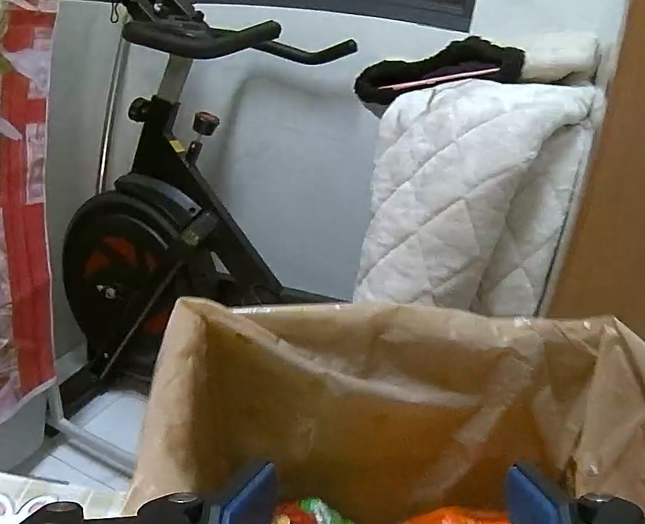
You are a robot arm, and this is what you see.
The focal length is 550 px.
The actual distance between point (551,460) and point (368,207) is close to 959 millimetres.
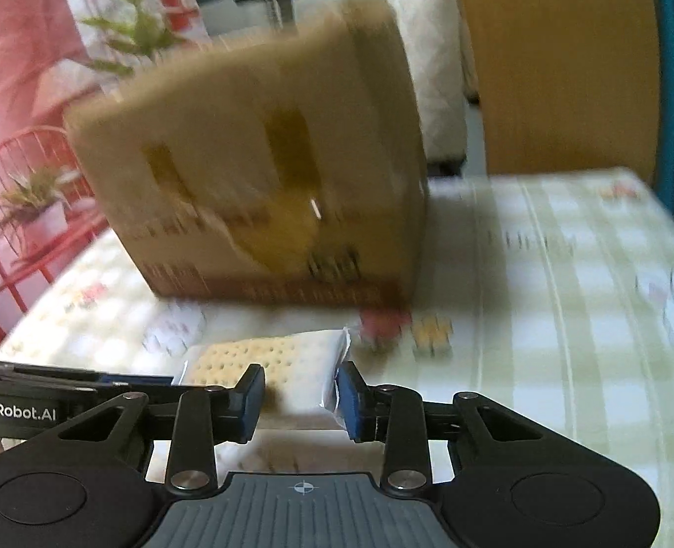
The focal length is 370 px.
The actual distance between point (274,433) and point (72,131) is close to 311 millimetres.
